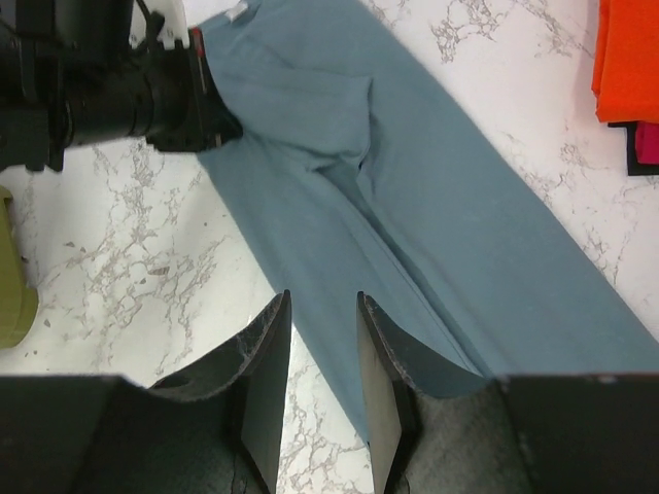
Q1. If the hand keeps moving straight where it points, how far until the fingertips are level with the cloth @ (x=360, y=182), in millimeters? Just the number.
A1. 226

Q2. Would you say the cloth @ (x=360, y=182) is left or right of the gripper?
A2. right

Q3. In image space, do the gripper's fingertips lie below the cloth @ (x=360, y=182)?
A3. yes

